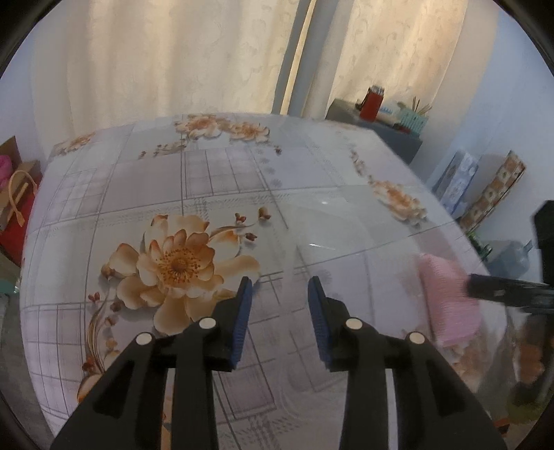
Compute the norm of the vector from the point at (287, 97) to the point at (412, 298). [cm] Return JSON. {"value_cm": 100.4}
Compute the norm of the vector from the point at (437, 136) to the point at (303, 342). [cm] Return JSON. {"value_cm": 145.2}
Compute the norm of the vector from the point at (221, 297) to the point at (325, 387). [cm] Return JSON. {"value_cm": 10.3}
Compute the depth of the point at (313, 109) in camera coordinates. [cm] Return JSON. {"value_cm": 88.1}
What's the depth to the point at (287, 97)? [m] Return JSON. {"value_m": 0.873}
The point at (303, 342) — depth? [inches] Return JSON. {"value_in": 5.5}
